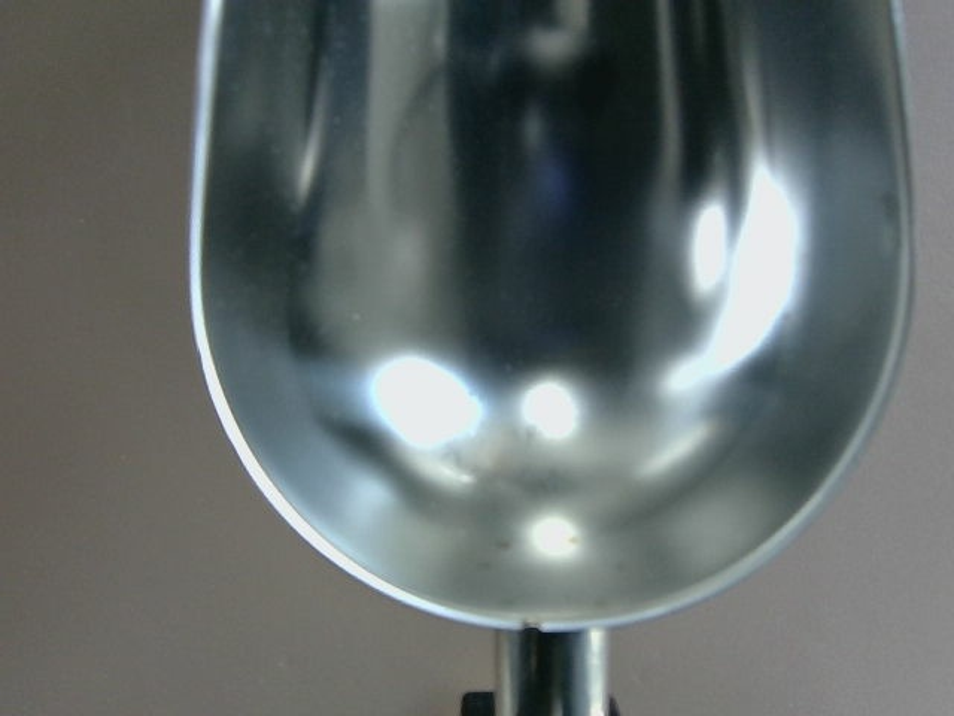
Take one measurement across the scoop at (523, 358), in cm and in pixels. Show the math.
True span ≈ 10.4 cm
Opposite edges: (200, 358), (899, 358)
Apparent span = 899 - 200 = 699 px
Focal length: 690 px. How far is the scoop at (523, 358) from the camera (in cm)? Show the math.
Distance = focal length × true span / apparent span = 690 × 10.4 / 699 = 10.3 cm
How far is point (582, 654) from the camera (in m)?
0.087
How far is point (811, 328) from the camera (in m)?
0.103
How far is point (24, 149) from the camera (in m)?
0.306
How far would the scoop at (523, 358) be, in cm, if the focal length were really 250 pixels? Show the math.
Distance = focal length × true span / apparent span = 250 × 10.4 / 699 = 3.7 cm
